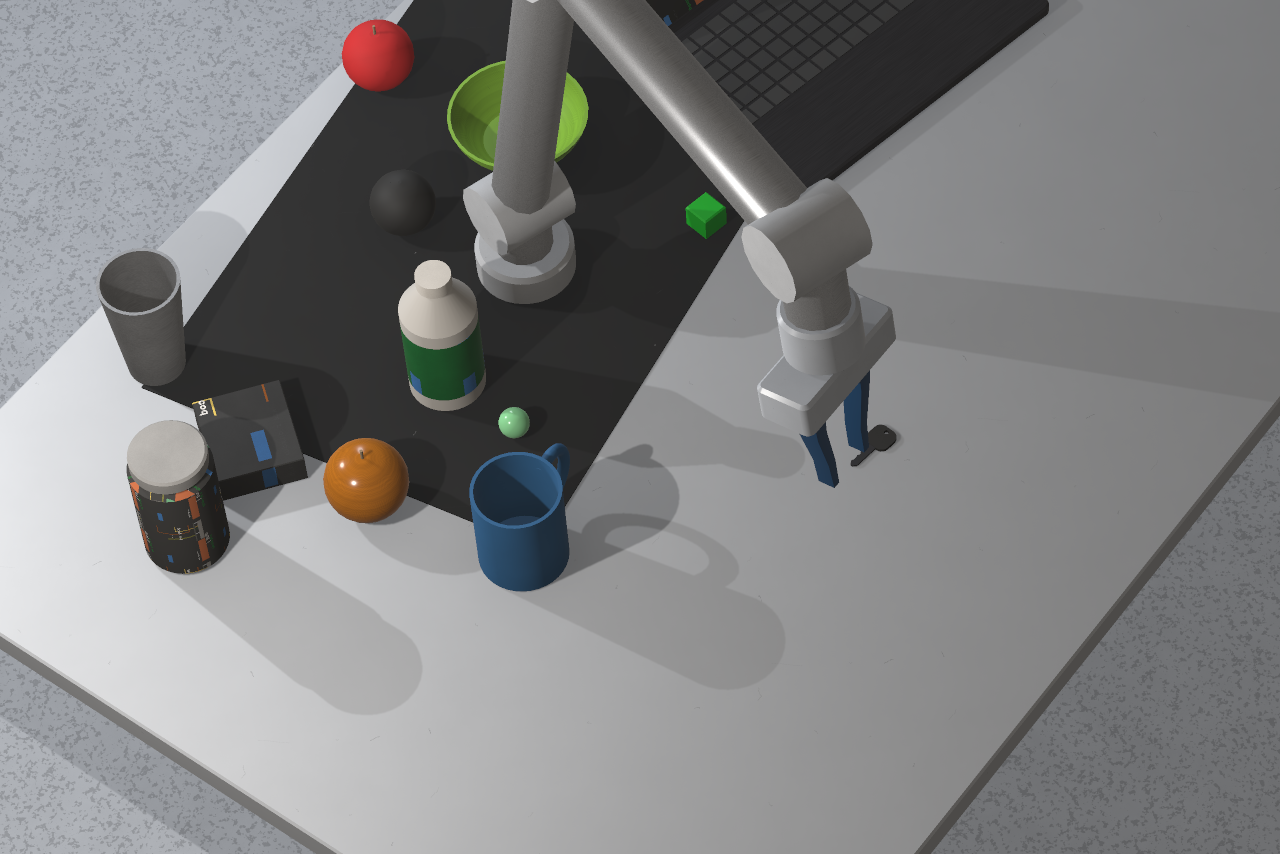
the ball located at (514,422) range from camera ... 3.64 m
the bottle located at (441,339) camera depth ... 3.59 m
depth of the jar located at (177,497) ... 3.50 m
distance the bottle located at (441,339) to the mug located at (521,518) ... 0.16 m
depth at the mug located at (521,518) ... 3.60 m
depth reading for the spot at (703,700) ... 3.50 m
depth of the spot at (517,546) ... 3.51 m
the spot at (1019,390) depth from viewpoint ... 3.66 m
